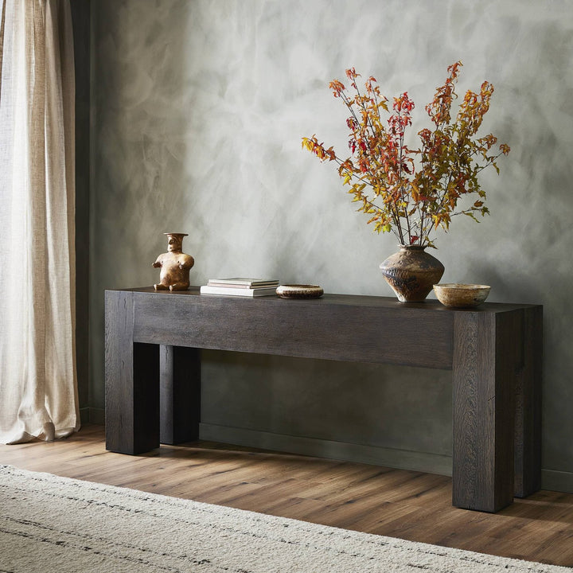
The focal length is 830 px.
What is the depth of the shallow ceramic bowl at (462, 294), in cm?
292.4
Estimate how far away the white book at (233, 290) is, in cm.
343.2
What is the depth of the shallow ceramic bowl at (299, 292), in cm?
330.1
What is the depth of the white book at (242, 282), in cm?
345.5
